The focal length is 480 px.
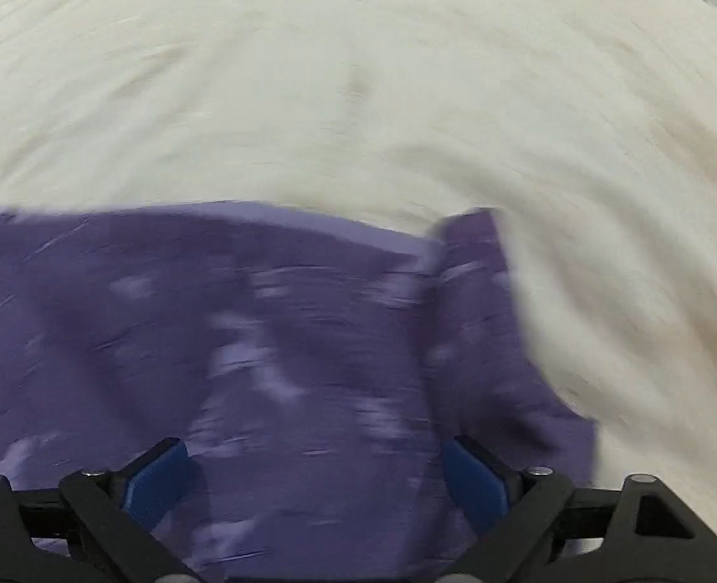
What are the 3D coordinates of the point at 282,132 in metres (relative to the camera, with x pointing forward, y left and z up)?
(0.286, 0.046, 0.100)

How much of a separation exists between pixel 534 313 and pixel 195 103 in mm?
268

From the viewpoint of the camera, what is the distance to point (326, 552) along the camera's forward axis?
0.448 feet

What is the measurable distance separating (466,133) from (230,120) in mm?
153

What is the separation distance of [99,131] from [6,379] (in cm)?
20.6

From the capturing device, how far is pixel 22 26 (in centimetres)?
47.7

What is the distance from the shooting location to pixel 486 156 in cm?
26.7

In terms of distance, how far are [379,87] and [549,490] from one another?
298mm

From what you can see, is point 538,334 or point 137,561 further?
point 538,334

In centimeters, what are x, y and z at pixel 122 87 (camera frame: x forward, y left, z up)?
(33.7, 19.0, 17.6)

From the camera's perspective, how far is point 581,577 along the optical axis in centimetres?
5.3

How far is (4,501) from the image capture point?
67mm

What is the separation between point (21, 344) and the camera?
0.18 m

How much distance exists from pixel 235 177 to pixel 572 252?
0.605 ft

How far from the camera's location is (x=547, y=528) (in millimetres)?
70

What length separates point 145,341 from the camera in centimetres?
18.1

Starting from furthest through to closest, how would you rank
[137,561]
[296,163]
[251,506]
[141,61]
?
1. [141,61]
2. [296,163]
3. [251,506]
4. [137,561]

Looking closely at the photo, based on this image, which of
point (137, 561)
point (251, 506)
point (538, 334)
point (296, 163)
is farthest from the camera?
point (296, 163)

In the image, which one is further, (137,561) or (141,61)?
(141,61)

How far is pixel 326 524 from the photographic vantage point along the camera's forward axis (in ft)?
0.47

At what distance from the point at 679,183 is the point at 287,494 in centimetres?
28.6

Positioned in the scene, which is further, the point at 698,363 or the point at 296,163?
the point at 296,163

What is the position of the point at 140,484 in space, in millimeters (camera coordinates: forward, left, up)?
(98, 52, -45)
